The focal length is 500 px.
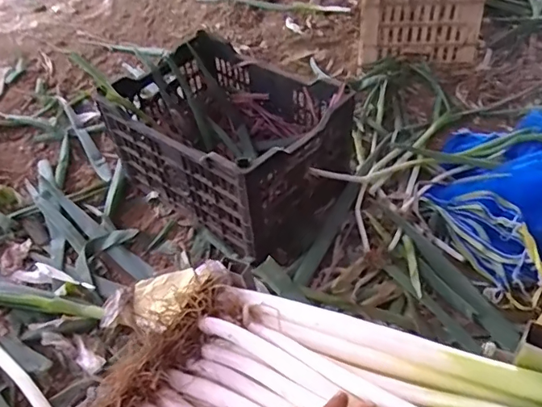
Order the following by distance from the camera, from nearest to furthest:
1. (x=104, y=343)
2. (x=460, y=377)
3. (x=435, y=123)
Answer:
(x=460, y=377) < (x=104, y=343) < (x=435, y=123)

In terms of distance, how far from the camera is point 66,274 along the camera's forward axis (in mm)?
989

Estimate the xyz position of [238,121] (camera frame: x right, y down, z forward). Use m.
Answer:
(-0.080, -0.200, 1.215)

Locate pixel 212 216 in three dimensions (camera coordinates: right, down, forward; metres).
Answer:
(-0.123, 0.028, 1.044)

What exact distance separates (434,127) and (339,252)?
0.48 meters

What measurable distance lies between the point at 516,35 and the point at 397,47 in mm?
415

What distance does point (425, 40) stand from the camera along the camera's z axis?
1.41m

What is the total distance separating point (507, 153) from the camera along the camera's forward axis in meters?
1.15

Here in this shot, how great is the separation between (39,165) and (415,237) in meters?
0.92

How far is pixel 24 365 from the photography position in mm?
879

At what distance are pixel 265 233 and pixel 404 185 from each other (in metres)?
0.36

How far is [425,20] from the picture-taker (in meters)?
1.38

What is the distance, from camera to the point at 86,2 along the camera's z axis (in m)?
2.15

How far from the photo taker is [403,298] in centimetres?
95.0

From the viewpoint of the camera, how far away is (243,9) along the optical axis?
190.1 centimetres

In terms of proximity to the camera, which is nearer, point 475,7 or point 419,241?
point 419,241

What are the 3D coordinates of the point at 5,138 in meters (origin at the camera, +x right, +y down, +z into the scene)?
(-0.705, -0.172, 1.322)

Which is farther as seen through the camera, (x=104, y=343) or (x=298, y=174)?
(x=298, y=174)

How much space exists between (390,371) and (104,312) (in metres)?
0.60

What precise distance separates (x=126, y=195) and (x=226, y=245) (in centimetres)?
30.1

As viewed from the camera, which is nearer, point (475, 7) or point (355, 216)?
point (355, 216)

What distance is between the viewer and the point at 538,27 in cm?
154.8

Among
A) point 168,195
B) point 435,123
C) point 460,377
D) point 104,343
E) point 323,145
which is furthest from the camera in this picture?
point 435,123
